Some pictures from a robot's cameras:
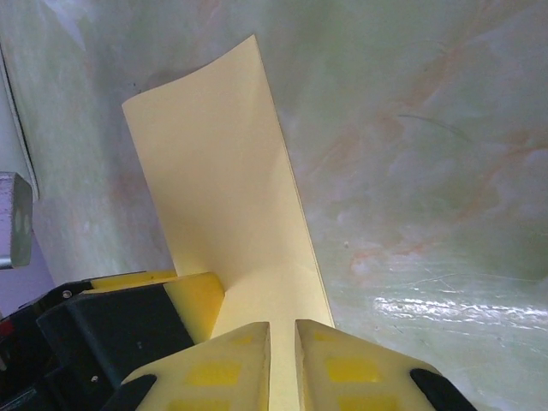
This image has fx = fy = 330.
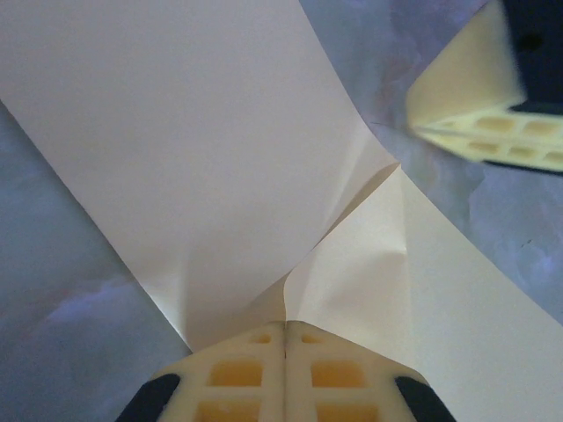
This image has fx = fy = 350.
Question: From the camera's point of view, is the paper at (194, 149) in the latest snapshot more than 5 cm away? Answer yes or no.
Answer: Yes.

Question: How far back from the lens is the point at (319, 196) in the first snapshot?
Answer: About 13.2 cm.

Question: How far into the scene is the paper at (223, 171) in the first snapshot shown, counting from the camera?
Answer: About 16.7 cm.

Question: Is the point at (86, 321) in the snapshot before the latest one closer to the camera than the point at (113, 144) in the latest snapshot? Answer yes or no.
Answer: No.

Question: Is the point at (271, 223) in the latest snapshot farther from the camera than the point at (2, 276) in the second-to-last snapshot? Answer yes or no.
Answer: No.

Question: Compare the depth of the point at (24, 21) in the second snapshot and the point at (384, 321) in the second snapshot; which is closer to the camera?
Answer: The point at (24, 21) in the second snapshot.

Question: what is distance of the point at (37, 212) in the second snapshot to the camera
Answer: About 8.0 cm.

